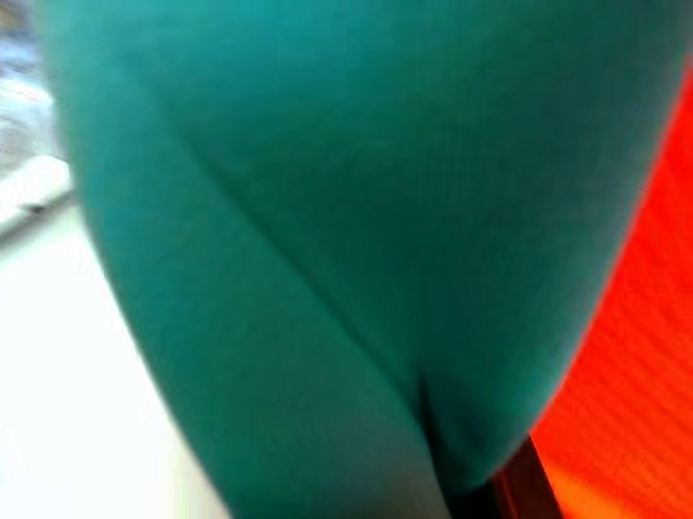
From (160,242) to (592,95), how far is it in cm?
7.2

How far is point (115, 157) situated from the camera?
87mm

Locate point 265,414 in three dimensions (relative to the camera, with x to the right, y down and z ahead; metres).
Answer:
(-0.010, 0.020, 0.056)

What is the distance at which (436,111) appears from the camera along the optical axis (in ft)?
0.20

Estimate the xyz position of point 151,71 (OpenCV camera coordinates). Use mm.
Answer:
(-35, -35, 78)

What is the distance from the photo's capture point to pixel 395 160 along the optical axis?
6.2 cm

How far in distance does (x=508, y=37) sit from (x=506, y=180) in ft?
0.07

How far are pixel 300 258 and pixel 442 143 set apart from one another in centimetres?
2.7

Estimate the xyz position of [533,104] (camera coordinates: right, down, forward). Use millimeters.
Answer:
(28, -22, 61)

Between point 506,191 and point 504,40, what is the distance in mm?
22

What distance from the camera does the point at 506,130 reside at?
62mm

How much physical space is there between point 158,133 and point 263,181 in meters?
0.03

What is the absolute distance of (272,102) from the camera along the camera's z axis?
66mm

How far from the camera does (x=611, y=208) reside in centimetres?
6.7

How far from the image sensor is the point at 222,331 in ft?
0.21

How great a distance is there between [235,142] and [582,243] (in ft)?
0.19

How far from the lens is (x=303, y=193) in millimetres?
65

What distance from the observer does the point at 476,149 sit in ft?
0.20
